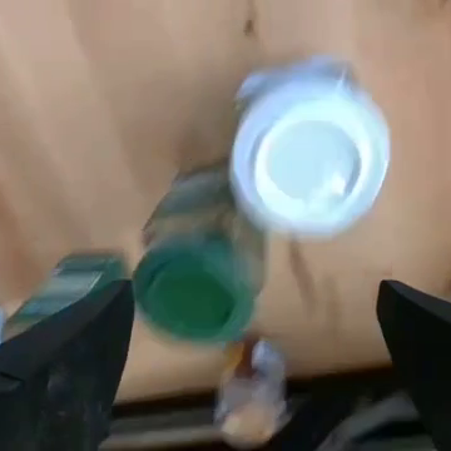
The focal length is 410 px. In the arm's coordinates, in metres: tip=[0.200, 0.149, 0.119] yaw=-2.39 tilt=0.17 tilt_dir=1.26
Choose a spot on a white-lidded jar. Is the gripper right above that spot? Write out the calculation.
White-lidded jar: pixel (308, 148)
Going straight down, the gripper lands at: (274, 160)
Gap right in the image ≈ 0.012 m
Gap up in the image ≈ 0.034 m
Image right, in the arm's axes = (cos(yaw), sin(yaw)) = (cos(-2.39), sin(-2.39)) = (-0.731, -0.683)
Image up, in the arm's axes = (-sin(yaw), cos(yaw)) = (0.683, -0.731)
Move = gap right × image right + gap up × image up = 0.012 × (-0.731, -0.683) + 0.034 × (0.683, -0.731) = (0.014, -0.033) m
Target = tip + move = (0.200, 0.149) + (0.014, -0.033) = (0.214, 0.116) m
Length of the move = √(0.014² + (-0.033)²) = 0.036 m
Lined up (within 0.02 m)? 0.036 ≥ 0.02, so no
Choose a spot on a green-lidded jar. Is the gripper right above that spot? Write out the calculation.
Green-lidded jar: pixel (192, 278)
Going straight down, the gripper lands at: (274, 160)
Gap right in the image ≈ -0.024 m
Gap up in the image ≈ -0.014 m
Image right, in the arm's axes = (cos(yaw), sin(yaw)) = (cos(-2.39), sin(-2.39)) = (-0.731, -0.683)
Image up, in the arm's axes = (-sin(yaw), cos(yaw)) = (0.683, -0.731)
Move = gap right × image right + gap up × image up = -0.024 × (-0.731, -0.683) + (-0.014) × (0.683, -0.731) = (0.008, 0.027) m
Target = tip + move = (0.200, 0.149) + (0.008, 0.027) = (0.208, 0.176) m
Length of the move = √(0.008² + 0.027²) = 0.028 m
Lined up (within 0.02 m)? 0.028 ≥ 0.02, so no
